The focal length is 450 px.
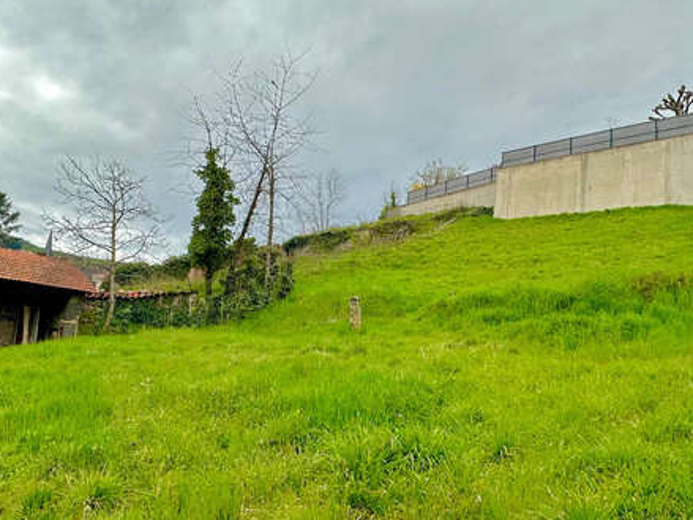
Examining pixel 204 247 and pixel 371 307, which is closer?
pixel 371 307

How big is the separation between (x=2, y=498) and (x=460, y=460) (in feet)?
12.6

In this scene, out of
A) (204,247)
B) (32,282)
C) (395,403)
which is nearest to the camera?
(395,403)

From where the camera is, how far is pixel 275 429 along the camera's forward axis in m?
4.79

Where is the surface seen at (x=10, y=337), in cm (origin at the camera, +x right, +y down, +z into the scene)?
(-1589, 370, 2075)

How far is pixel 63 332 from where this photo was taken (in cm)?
2155

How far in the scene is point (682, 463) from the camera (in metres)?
3.41

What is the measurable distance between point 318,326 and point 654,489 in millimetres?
11968

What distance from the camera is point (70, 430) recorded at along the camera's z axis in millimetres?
4967

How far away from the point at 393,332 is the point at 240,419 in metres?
6.94

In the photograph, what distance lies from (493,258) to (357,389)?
1781 centimetres

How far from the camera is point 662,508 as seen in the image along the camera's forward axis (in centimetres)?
293

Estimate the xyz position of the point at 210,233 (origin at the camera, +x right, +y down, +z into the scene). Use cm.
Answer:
(-734, -137, 2405)

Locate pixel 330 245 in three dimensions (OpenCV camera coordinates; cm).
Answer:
(-139, -104, 3670)

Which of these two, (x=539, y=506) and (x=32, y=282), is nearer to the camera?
(x=539, y=506)

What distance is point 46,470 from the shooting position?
414cm

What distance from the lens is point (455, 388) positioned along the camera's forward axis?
19.4ft

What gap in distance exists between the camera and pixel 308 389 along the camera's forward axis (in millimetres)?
5819

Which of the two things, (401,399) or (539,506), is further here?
(401,399)

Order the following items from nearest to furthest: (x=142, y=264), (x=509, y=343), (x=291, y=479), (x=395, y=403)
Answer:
(x=291, y=479) < (x=395, y=403) < (x=509, y=343) < (x=142, y=264)

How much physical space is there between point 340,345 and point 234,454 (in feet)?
19.7

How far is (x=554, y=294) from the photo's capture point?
11.2m

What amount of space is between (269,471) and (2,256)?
21.3 meters
